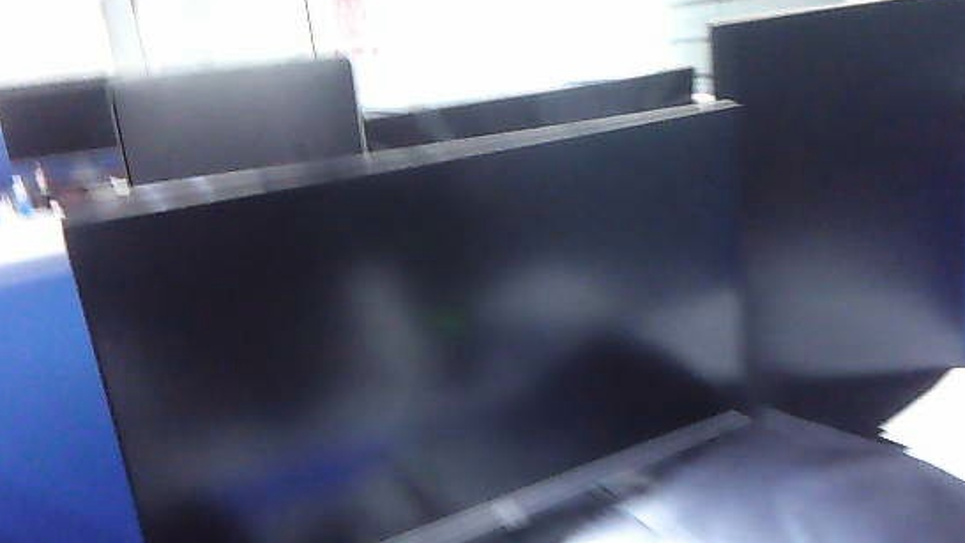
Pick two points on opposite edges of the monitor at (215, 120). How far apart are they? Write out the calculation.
Real span ≈ 27.5 cm
Endpoints: (121, 133), (356, 101)
Span in pixels = √((356 − 121)² + (133 − 101)²) = 237 px
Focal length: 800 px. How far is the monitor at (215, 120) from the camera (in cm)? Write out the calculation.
Depth = focal length × real span ÷ span in pixels = 800 × 27.5 ÷ 237 = 92.8 cm
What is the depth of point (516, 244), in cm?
70.6
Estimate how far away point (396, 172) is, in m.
0.635
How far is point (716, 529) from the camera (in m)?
0.741
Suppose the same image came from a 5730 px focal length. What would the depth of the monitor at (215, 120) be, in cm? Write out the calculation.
Depth = focal length × real span ÷ span in pixels = 5730 × 27.5 ÷ 237 = 664.9 cm
